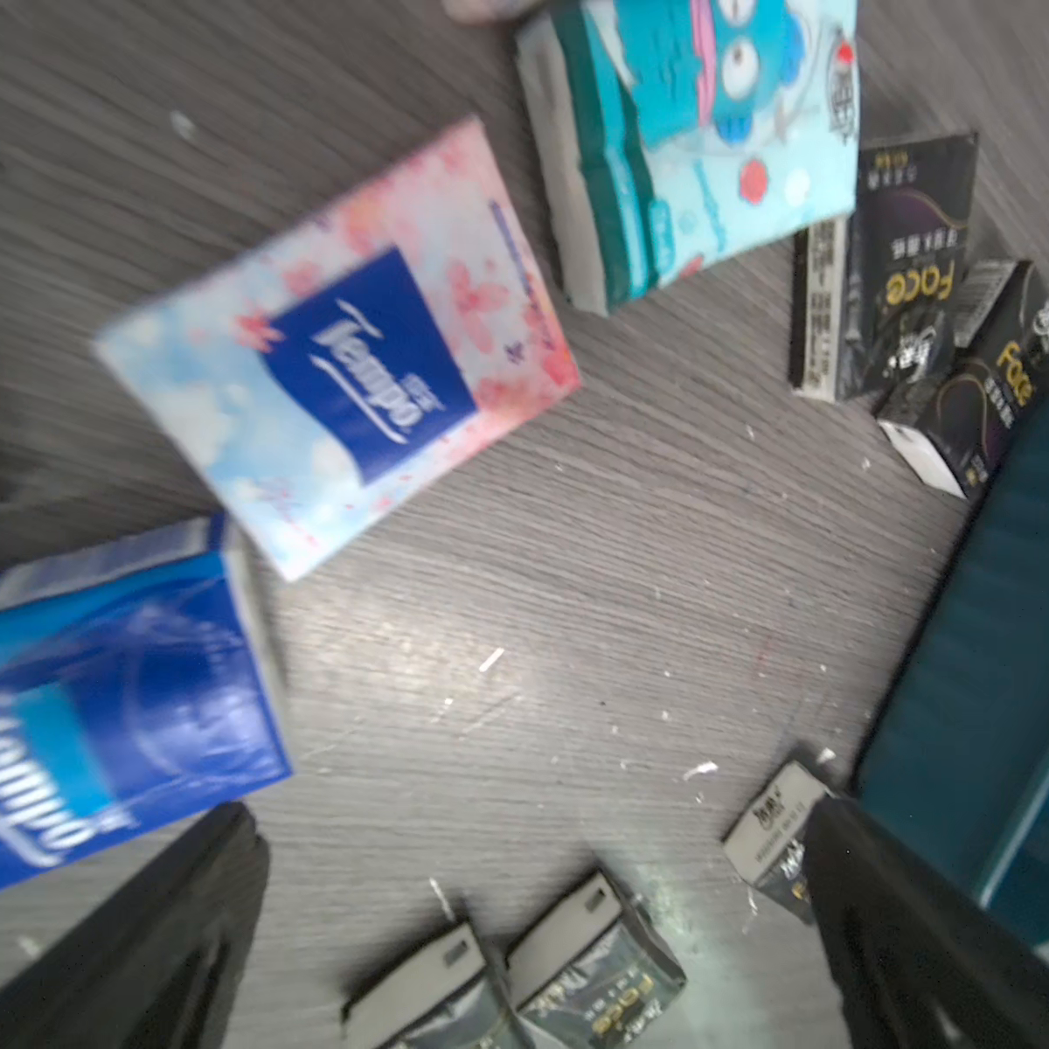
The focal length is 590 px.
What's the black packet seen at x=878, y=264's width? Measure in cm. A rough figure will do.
approximately 5 cm
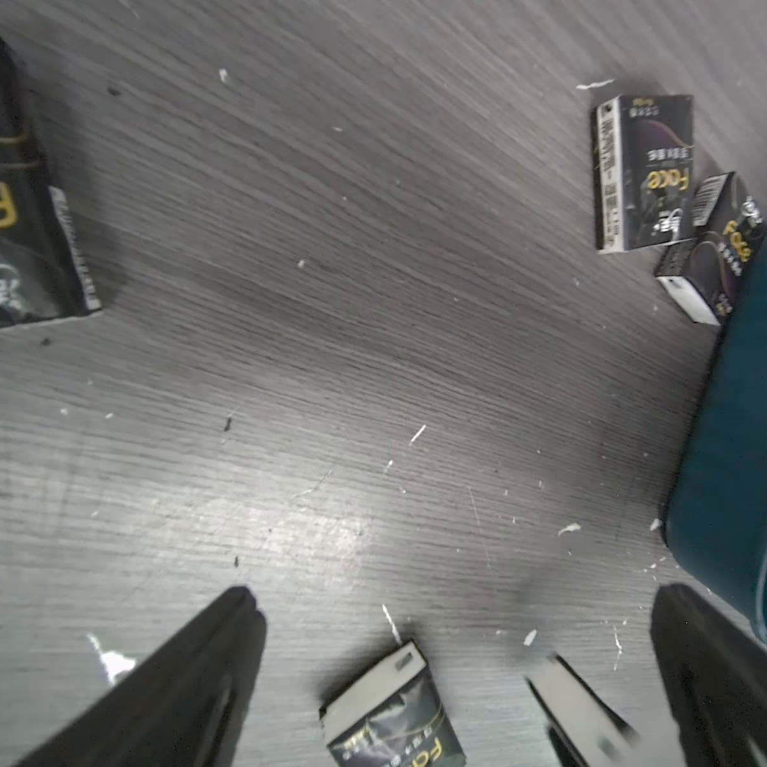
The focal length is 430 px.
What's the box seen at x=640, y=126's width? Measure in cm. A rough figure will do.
approximately 5 cm
